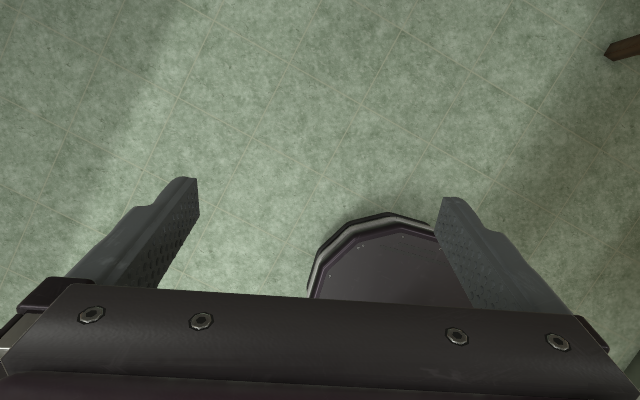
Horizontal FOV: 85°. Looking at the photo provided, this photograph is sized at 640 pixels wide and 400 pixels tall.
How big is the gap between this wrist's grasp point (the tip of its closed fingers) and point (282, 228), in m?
1.110

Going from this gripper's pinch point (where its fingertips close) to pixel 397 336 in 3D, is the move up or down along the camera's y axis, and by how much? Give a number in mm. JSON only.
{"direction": "down", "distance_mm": 24}

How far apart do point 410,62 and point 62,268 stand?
141.5 centimetres

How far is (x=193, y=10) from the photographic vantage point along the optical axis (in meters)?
1.138

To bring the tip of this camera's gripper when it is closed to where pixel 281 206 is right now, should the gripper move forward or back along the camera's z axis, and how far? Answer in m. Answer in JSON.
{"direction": "forward", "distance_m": 1.084}

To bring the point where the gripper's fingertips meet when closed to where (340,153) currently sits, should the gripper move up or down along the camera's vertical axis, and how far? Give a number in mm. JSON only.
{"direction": "up", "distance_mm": 164}

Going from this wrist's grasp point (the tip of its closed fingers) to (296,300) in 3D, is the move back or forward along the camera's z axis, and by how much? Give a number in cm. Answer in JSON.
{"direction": "back", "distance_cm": 8.8}

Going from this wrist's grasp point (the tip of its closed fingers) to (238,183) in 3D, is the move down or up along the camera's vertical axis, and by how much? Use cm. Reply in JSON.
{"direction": "up", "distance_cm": 6.0}

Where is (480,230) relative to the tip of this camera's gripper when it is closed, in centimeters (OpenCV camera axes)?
(6.1, 0.9, -3.0)

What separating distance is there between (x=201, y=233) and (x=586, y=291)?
4.763 ft

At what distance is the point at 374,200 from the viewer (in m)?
1.255

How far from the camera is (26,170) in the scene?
120.2 centimetres

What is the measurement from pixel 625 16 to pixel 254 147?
1323 millimetres

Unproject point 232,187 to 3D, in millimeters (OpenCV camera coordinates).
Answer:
(-306, -44, 1232)

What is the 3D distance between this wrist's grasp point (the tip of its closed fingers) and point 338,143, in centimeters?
107.6

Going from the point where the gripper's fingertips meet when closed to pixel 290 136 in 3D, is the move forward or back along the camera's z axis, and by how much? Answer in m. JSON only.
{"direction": "forward", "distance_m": 1.047}

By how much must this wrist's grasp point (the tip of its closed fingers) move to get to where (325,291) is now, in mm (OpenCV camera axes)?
(16, 264, 865)

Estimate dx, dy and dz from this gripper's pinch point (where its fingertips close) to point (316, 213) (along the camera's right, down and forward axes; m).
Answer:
(-0.012, 0.045, 1.092)

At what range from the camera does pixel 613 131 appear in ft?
4.075

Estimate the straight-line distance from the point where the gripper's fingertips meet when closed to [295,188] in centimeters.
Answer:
108.0
